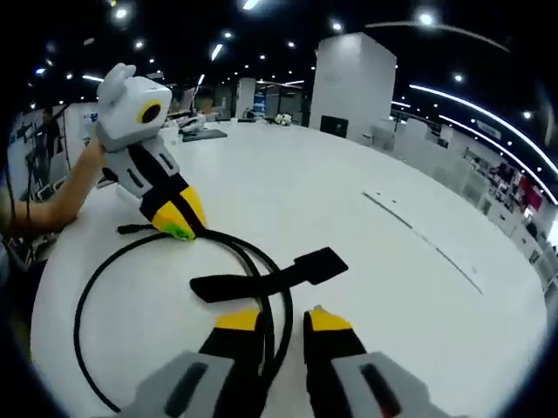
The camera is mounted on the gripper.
Seen from the camera, of the spot at pixel (335, 91) and the spot at pixel (245, 74) the further one is the spot at pixel (245, 74).
The estimated depth of the spot at pixel (194, 175) from the camera is 1 foot.
The spot at pixel (227, 171) appears at a camera distance of 1 foot.
The spot at pixel (411, 212) appears at a camera distance of 1 foot.
